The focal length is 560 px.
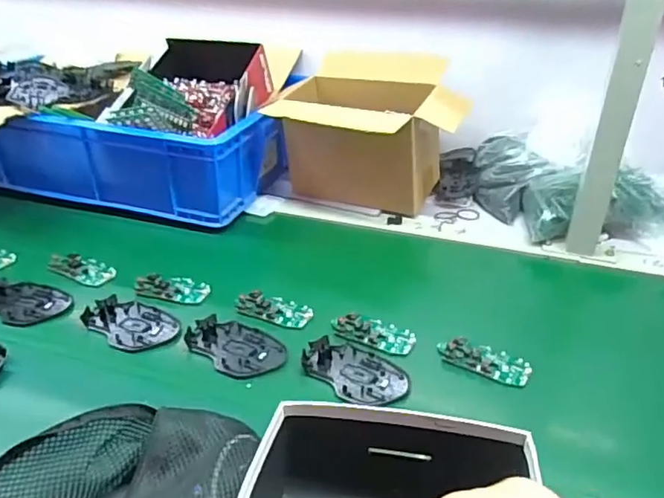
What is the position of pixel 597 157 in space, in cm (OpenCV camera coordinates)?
(34.2, -11.8, 71.8)

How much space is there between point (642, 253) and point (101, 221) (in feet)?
2.65

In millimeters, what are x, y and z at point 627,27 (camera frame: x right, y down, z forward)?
(343, -257, 645)

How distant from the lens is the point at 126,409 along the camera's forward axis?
45.1cm

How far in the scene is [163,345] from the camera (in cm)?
62.9

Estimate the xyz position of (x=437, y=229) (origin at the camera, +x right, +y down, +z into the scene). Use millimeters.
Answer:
(160, -30, 849)

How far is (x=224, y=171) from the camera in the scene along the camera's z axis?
0.81 meters

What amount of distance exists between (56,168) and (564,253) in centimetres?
83.5

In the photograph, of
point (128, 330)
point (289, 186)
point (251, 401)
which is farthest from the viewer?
point (289, 186)

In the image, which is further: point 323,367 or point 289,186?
point 289,186

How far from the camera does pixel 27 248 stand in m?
0.81

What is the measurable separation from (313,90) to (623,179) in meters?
0.52

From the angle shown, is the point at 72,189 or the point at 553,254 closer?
the point at 553,254

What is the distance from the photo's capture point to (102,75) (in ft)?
3.42

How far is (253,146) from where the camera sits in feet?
2.93

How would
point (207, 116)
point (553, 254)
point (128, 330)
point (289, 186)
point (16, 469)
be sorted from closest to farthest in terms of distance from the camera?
point (16, 469) → point (128, 330) → point (553, 254) → point (207, 116) → point (289, 186)

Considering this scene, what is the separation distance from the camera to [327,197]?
3.113 feet

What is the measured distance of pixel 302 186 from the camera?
3.131 ft

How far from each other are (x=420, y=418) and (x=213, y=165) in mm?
500

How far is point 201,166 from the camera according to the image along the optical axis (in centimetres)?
80.8

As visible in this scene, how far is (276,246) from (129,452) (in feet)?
1.69

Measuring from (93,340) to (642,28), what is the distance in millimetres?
715

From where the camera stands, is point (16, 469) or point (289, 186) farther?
point (289, 186)
